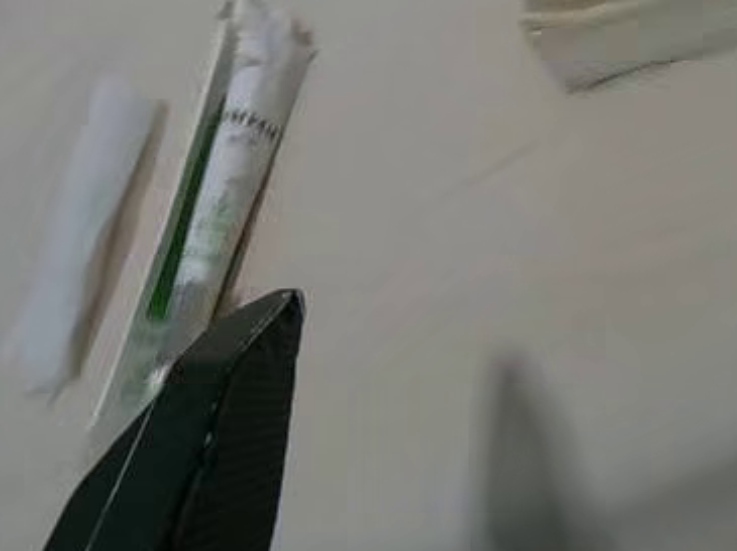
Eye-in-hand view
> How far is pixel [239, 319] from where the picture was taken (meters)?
Somewhere near 0.098 m.
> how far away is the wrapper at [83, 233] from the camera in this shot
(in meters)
Somewhere near 0.288 m.
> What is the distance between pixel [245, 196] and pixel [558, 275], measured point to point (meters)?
About 0.109 m apart.
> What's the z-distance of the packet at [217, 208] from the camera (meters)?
It's roughly 0.245 m from the lens.
